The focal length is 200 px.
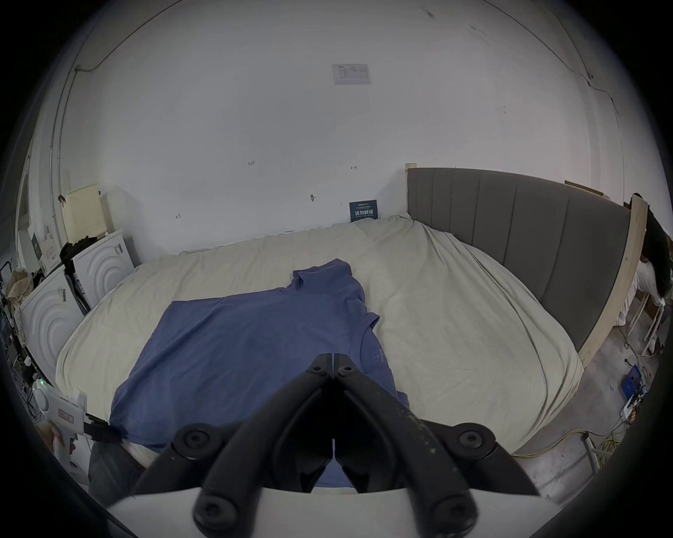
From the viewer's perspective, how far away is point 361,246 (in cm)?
75.1

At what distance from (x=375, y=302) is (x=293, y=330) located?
0.201m

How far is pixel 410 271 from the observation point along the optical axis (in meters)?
0.547

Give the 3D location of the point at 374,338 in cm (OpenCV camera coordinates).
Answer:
(7.0, 12.8, 35.2)

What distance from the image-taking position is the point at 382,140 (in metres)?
1.020

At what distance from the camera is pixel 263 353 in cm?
35.8

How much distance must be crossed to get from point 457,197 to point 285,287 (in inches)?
26.49

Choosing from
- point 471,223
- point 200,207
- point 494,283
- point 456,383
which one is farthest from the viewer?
point 200,207

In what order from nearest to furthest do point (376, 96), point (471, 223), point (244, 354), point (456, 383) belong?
point (456, 383)
point (244, 354)
point (471, 223)
point (376, 96)

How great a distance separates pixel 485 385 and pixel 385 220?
3.135 feet

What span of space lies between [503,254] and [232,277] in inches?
34.78

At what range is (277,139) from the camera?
0.967m

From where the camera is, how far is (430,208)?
2.741 feet

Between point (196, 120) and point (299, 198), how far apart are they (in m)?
0.906

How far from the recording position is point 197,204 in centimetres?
106.5

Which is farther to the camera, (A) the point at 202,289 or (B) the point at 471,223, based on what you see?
(A) the point at 202,289

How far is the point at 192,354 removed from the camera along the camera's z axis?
13.69 inches

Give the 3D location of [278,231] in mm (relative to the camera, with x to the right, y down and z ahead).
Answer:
(-369, -241, 1213)

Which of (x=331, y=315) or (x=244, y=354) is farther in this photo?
(x=331, y=315)

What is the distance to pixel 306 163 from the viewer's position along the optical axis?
1051 millimetres

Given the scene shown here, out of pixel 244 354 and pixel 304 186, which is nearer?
pixel 244 354

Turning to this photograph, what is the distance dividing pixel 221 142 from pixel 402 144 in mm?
1118

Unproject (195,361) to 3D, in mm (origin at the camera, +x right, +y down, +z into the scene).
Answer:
(-307, 199, 332)
